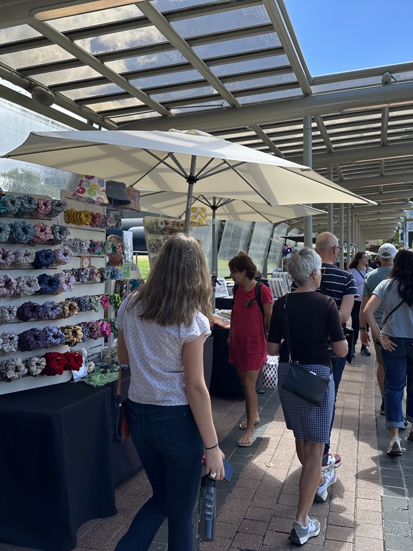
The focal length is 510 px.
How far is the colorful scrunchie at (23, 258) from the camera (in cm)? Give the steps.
Edges: (14, 258), (34, 258)
True span ≈ 13.5 cm
Span in pixels = 34 - 14 = 20 px
Depth = focal length * true span / span in pixels = 510 * 13.5 / 20 = 344.2 cm
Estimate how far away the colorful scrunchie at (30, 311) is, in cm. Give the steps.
Edges: (16, 311), (41, 311)
True span ≈ 16.7 cm
Span in pixels = 41 - 16 = 25 px
Depth = focal length * true span / span in pixels = 510 * 16.7 / 25 = 340.7 cm
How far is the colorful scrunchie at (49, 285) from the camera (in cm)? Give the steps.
Edges: (38, 282), (59, 282)
True span ≈ 15.0 cm
Span in pixels = 59 - 38 = 21 px
Depth = focal length * true span / span in pixels = 510 * 15.0 / 21 = 364.3 cm
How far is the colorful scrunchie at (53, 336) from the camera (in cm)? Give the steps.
Edges: (49, 326), (54, 346)
True span ≈ 14.6 cm
Span in pixels = sqrt((54 - 49)^2 + (346 - 326)^2) = 21 px
Depth = focal length * true span / span in pixels = 510 * 14.6 / 21 = 354.6 cm
